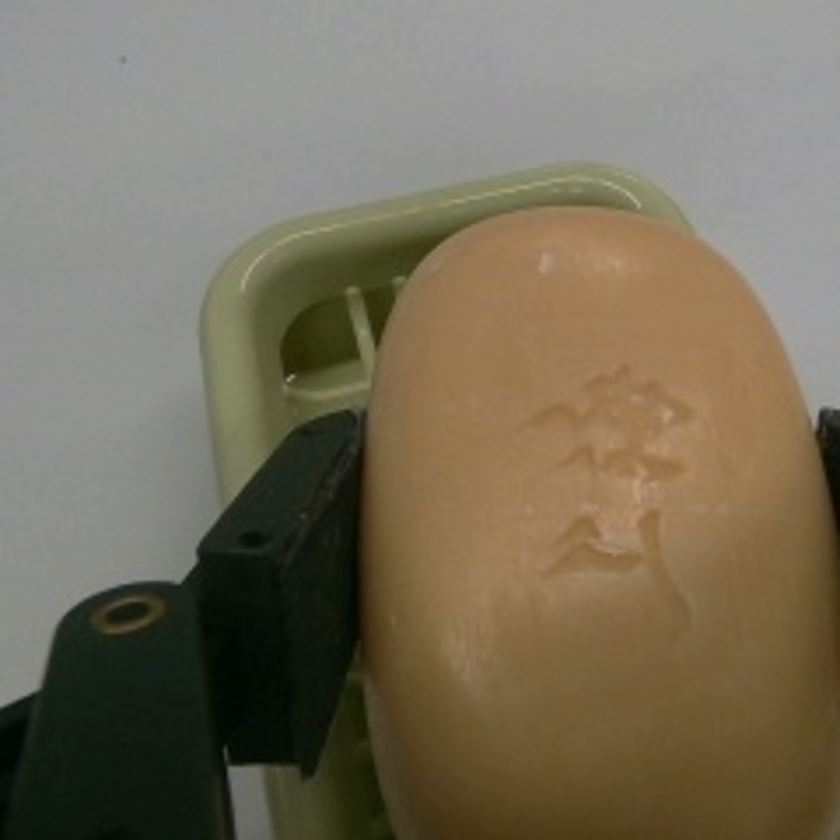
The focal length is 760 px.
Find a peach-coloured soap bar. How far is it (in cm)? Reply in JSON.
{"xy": [610, 673], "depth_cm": 6.9}
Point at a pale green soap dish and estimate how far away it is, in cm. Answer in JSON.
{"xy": [299, 295], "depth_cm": 13.3}
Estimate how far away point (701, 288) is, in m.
0.091
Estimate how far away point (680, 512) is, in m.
0.075
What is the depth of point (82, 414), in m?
0.150
